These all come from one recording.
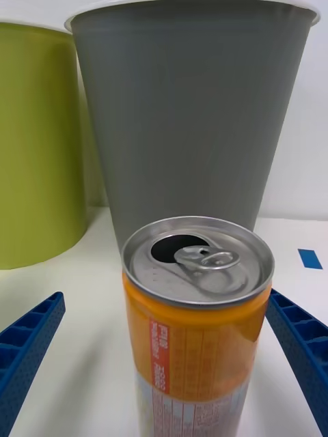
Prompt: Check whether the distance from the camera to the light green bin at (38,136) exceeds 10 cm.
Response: yes

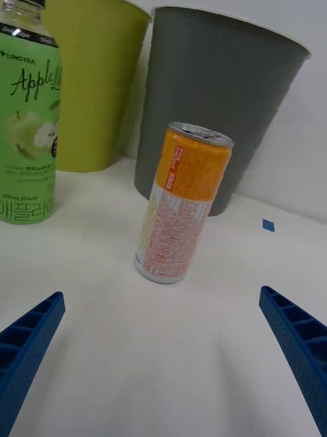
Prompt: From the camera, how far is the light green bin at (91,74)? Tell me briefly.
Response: I'd say 34.2 cm.

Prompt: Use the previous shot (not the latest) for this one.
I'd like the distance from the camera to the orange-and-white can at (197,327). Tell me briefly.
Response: Roughly 7.4 cm.

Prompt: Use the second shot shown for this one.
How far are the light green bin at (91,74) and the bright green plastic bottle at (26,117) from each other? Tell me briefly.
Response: About 16.1 cm, straight-line.

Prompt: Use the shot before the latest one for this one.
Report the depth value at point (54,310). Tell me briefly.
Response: Maybe 13.2 cm.

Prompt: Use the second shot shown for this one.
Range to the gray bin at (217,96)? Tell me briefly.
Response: It's roughly 29.6 cm from the lens.

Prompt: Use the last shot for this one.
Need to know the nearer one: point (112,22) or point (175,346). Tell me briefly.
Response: Point (175,346) sits closer.

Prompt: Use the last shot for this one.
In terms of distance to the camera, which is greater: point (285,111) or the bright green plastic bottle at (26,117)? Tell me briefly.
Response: Farther: point (285,111)

